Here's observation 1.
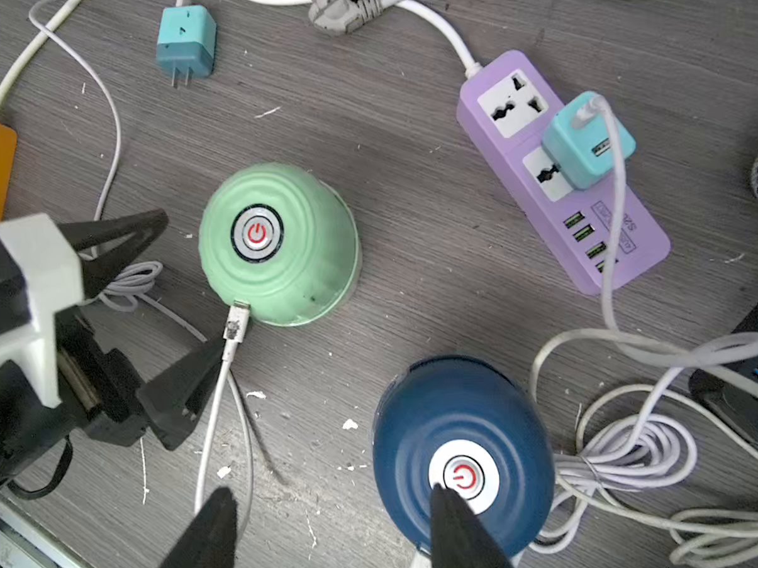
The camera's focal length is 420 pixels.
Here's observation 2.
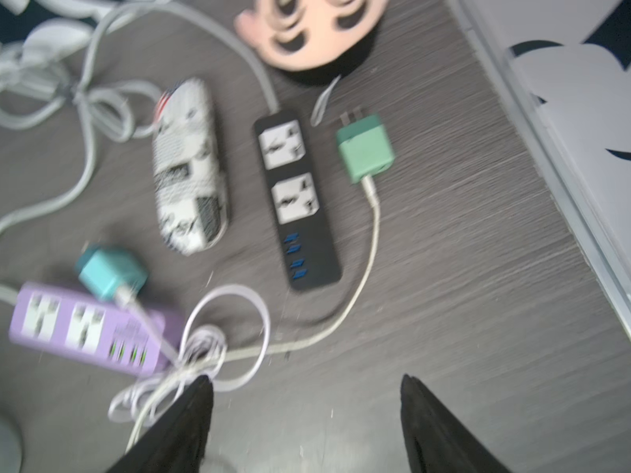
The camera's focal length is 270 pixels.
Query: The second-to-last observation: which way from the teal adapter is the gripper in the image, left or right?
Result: Left
